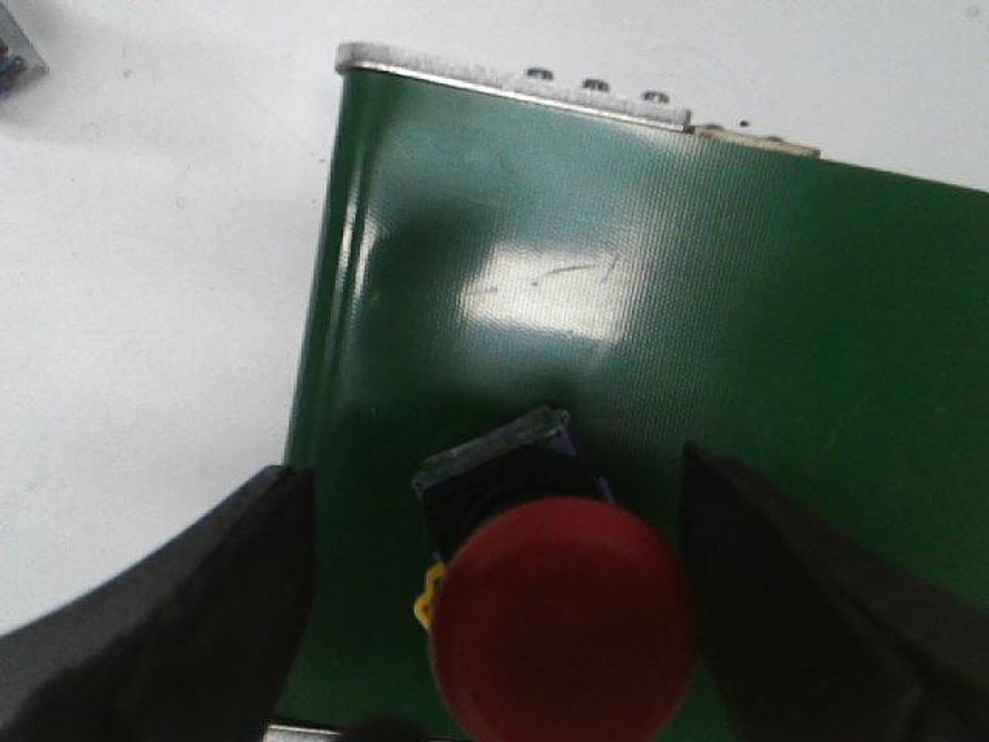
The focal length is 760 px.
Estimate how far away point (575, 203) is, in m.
0.175
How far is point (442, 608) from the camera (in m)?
0.108
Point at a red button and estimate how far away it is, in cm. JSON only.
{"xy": [564, 634], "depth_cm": 10.5}
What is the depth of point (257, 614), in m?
0.095
